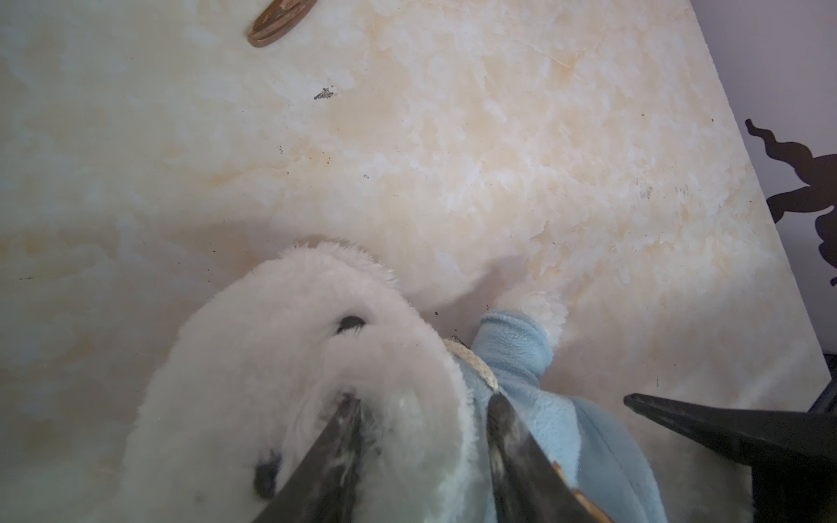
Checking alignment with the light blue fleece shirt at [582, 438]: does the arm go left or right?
Right

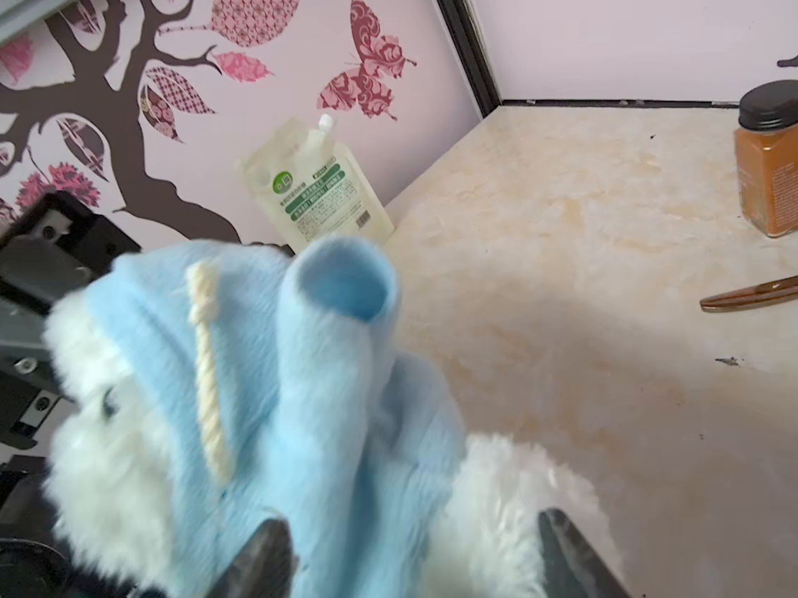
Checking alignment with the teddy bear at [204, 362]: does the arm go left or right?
Left

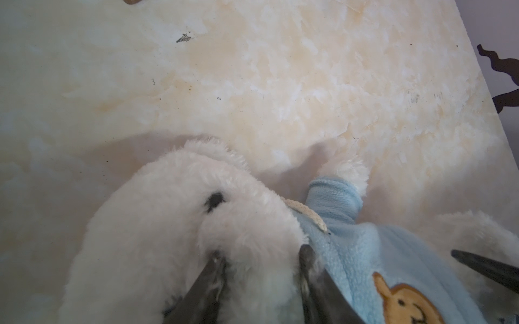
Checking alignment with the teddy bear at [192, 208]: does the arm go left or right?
Left

